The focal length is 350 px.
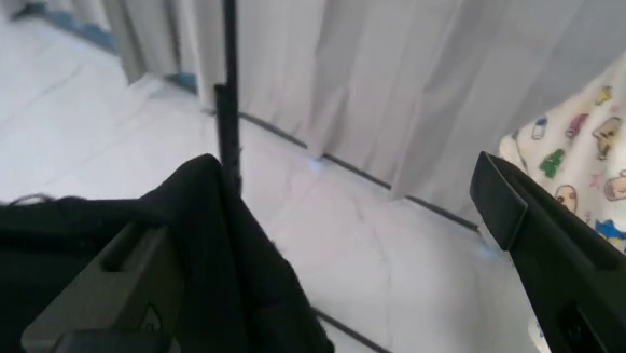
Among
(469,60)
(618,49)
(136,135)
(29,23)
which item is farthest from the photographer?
(29,23)

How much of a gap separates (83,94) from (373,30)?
54.48 inches

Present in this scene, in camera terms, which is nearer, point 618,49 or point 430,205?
point 618,49

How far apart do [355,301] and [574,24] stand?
101.0 centimetres

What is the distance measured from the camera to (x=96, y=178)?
133.6 centimetres

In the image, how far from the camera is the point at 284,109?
1.58m

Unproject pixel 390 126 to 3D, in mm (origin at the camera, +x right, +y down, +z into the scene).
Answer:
(304, -195, 1358)

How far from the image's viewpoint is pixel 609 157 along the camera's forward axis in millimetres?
420

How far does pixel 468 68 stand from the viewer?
1.08 meters

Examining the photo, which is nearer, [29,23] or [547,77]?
[547,77]

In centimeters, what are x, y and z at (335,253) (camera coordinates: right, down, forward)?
(8.3, 27.7, 126.6)

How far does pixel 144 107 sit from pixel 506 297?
67.50 inches

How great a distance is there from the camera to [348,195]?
144.9cm

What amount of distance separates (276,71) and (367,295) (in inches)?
38.11

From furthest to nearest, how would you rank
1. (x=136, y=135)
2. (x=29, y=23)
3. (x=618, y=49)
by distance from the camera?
(x=29, y=23) → (x=136, y=135) → (x=618, y=49)

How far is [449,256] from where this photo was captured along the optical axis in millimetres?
1307

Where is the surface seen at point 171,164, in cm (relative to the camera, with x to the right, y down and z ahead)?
(-57.4, -4.9, 142.5)

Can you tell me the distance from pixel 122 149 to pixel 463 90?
1339mm

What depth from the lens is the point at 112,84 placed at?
5.636 feet

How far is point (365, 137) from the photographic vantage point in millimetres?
1446

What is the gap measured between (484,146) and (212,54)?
114.6 centimetres

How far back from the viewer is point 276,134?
5.367 feet

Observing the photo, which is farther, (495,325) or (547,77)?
(495,325)
